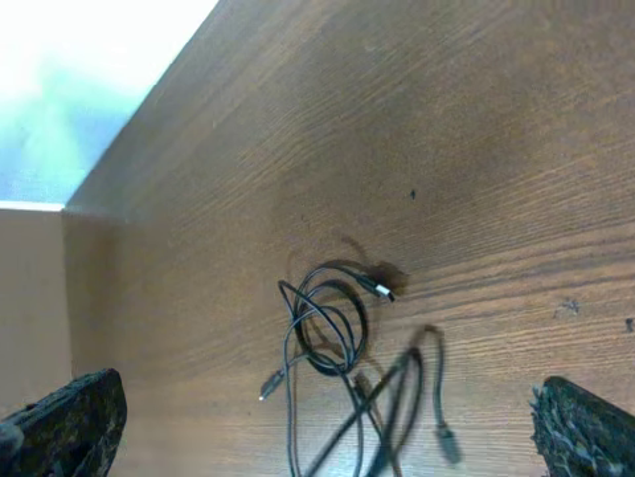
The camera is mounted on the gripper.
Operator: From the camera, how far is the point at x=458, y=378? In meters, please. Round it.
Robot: 0.28m
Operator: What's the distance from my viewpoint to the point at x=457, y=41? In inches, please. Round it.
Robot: 11in
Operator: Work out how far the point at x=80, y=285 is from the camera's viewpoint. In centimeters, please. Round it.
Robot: 90cm
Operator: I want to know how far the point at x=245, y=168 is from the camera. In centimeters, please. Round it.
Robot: 47cm
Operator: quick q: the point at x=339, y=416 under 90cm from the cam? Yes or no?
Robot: yes
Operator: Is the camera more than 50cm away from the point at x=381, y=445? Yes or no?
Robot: no
